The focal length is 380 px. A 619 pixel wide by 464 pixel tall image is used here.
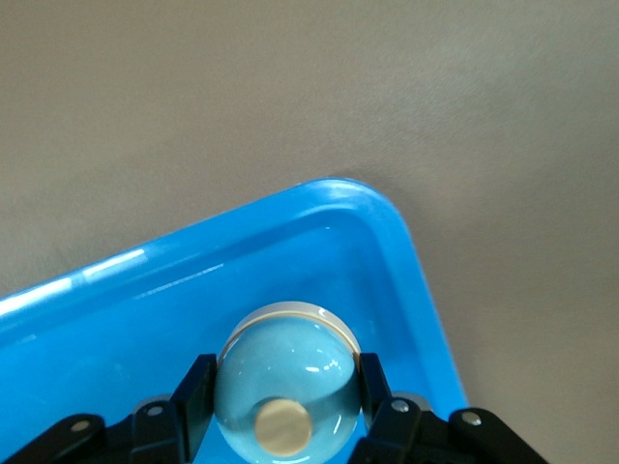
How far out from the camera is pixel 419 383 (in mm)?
188

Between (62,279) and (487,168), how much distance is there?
21.2 cm

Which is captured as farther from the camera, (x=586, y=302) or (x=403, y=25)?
(x=586, y=302)

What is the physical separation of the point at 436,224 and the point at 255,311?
10.7cm

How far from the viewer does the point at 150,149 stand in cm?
19.1

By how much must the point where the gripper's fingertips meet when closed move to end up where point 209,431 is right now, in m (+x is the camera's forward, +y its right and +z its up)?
(0.042, -0.046, -0.050)

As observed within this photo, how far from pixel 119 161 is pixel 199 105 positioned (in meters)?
0.050

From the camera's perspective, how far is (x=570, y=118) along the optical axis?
197 mm

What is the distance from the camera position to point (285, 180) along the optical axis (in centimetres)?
19.5

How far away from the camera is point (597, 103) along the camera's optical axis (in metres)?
0.197

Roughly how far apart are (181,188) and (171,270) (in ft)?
0.154

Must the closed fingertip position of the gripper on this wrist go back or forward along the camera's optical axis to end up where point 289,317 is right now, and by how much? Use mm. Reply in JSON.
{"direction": "back", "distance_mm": 18}

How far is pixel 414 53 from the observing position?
0.625ft

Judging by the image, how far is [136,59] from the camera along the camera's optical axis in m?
0.186

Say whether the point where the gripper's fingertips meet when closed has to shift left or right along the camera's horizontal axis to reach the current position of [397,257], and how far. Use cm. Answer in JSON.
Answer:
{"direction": "right", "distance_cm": 4.9}

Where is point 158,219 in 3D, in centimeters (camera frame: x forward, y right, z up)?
(19.5, -8.0, 0.7)

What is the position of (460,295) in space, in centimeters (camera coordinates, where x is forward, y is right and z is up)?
(20.5, 8.2, -3.4)

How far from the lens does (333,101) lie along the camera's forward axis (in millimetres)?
192

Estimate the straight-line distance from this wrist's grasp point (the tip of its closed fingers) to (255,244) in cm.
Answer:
6.1

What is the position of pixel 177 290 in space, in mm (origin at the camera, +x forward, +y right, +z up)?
(197, -71, -30)

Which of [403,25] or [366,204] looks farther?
[403,25]

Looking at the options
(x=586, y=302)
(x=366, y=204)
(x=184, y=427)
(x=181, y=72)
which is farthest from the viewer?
(x=586, y=302)

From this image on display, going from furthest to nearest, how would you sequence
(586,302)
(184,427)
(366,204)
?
(586,302) → (366,204) → (184,427)

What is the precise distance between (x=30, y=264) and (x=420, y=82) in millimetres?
225

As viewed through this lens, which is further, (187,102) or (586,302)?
(586,302)

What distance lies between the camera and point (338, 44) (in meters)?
0.189

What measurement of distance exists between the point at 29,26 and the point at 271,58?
119 mm
